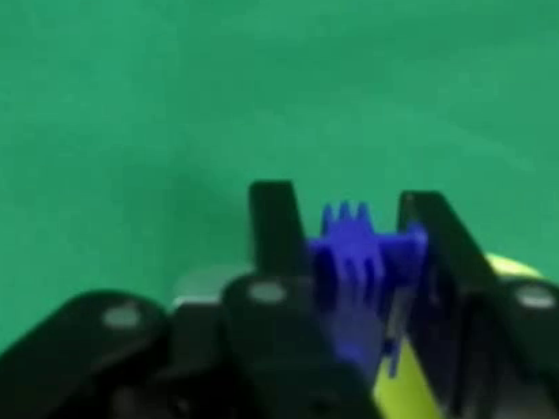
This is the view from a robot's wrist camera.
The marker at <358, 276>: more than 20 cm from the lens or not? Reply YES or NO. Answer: NO.
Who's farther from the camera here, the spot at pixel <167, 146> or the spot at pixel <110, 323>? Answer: spot at pixel <167, 146>
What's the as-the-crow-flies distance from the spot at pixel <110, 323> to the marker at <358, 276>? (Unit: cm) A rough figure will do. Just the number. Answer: 5
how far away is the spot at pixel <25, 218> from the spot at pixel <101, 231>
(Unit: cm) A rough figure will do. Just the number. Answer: 2
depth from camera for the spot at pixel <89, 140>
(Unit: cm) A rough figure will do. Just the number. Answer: 26
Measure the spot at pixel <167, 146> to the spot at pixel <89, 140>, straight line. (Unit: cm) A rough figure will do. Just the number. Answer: 2
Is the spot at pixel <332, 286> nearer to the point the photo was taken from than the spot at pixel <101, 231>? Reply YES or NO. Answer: YES.
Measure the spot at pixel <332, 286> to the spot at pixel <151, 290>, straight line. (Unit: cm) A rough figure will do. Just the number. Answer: 12
